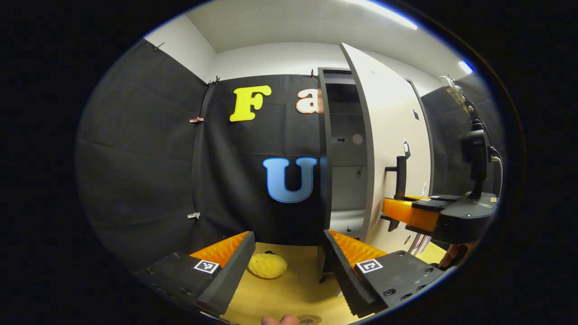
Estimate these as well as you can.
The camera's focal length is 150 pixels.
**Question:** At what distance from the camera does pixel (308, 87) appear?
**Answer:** Approximately 89.7 centimeters

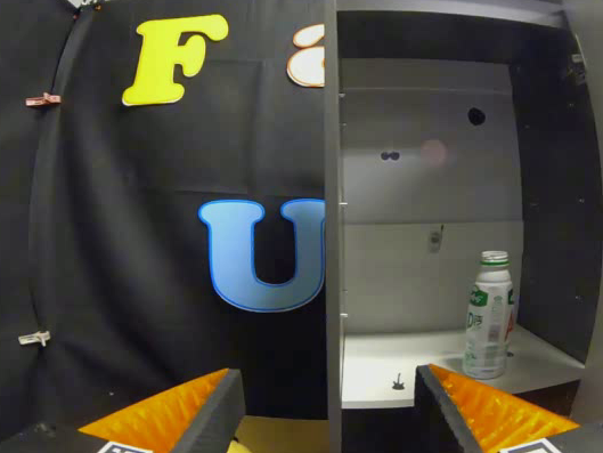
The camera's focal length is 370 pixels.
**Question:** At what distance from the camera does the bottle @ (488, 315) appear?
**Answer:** Approximately 41.4 centimeters

